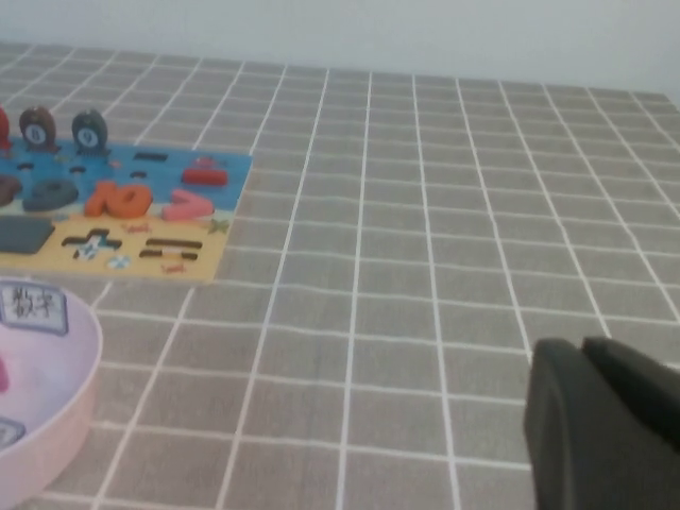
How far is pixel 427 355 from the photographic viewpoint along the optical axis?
341 mm

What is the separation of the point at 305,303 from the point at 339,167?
0.599 ft

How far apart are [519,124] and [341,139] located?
6.99 inches

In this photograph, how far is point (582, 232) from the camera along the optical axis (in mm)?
455

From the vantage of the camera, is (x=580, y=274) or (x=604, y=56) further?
(x=604, y=56)

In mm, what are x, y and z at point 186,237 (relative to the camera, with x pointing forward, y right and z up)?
(420, -95, 16)

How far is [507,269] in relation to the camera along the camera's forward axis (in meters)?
0.41

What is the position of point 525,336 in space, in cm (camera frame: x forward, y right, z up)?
(35.7, 10.7, -4.1)

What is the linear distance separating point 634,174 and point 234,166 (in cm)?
32.8

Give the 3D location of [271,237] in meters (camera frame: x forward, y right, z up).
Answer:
(0.430, -0.040, 0.017)

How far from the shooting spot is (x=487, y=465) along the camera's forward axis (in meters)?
0.28

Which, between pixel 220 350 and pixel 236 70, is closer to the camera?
pixel 220 350

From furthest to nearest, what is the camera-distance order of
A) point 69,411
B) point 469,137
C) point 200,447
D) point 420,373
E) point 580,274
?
point 469,137 > point 580,274 > point 420,373 > point 200,447 > point 69,411

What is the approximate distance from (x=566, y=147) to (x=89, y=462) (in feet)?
1.55

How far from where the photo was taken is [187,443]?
285mm

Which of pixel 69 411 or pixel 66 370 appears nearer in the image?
pixel 69 411

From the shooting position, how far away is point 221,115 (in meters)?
0.60

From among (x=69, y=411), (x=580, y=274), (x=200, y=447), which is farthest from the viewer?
(x=580, y=274)

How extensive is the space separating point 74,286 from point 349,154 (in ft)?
0.84

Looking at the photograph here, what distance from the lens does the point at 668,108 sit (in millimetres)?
664

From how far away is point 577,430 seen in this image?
8.1 cm

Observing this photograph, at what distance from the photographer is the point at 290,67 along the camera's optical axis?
28.56 inches

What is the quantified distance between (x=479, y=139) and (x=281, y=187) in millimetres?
203
